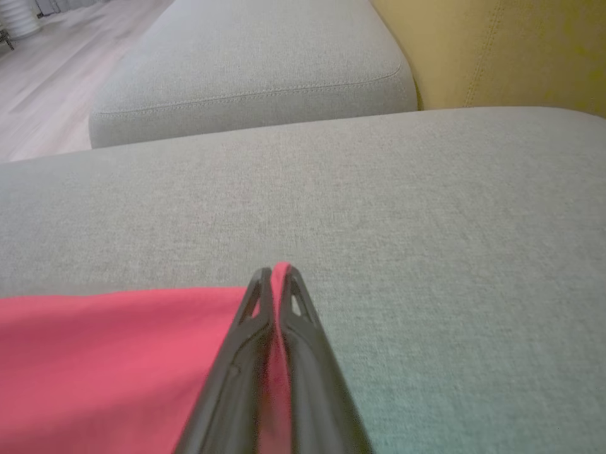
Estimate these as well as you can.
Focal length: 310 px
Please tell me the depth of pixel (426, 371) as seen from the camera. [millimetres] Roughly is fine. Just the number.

151

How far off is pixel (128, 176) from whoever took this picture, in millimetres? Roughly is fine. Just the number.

280

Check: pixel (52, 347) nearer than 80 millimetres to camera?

no

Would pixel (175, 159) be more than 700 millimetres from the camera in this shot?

no

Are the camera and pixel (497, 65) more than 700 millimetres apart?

no

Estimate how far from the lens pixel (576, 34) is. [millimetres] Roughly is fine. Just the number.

372

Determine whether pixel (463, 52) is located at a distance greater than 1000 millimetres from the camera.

no

